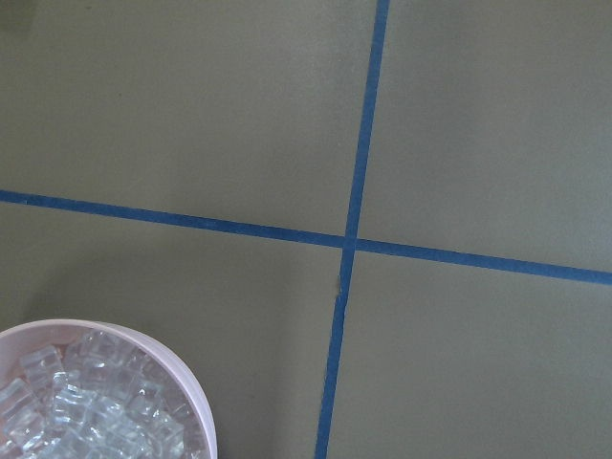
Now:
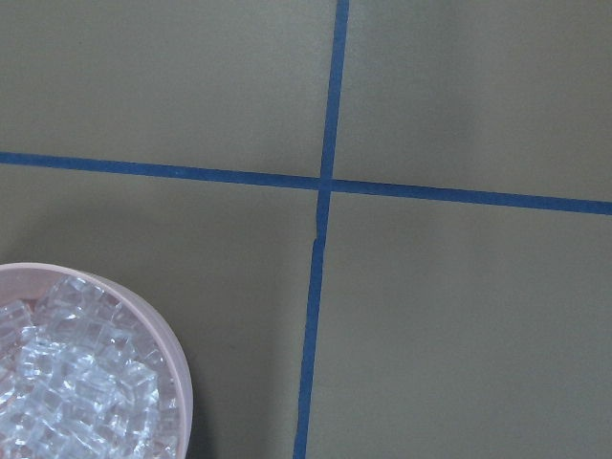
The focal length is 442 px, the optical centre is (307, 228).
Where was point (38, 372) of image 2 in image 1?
[68, 419]
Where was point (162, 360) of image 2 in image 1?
[188, 412]
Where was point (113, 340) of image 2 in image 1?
[142, 391]
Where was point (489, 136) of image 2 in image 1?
[509, 204]
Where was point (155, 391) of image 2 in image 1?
[180, 443]
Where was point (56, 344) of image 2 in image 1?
[87, 392]
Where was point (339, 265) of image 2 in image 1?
[360, 322]
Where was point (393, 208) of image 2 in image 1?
[414, 270]
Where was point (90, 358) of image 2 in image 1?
[119, 408]
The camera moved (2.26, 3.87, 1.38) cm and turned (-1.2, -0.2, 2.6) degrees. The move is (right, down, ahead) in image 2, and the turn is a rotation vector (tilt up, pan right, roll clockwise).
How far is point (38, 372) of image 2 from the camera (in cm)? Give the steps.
In image 1: (68, 419)
Lens distortion: small
Corrected for the turn = (68, 419) rotated by (1.2, 0.2, -2.6) degrees = (81, 418)
Shift in y = 418 − 372 = 46 px
Pixels from centre = 418 − 228 = 190 px
Depth = (focal length × move down − pixels from centre × move ahead) ÷ shift = (442 × 3.87 − 190 × 1.38) ÷ 46 = (1710.54 − 262.2) ÷ 46 = 1448.34 ÷ 46 = 31.5 cm
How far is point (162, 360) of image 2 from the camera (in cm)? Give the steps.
In image 1: (188, 412)
Lens distortion: small
Corrected for the turn = (188, 412) rotated by (1.2, 0.2, -2.6) degrees = (199, 406)
Shift in y = 406 − 360 = 46 px
Pixels from centre = 406 − 228 = 178 px
Depth = (focal length × move down − pixels from centre × move ahead) ÷ shift = (442 × 3.87 − 178 × 1.38) ÷ 46 = (1710.54 − 245.64) ÷ 46 = 1464.9 ÷ 46 = 31.8 cm
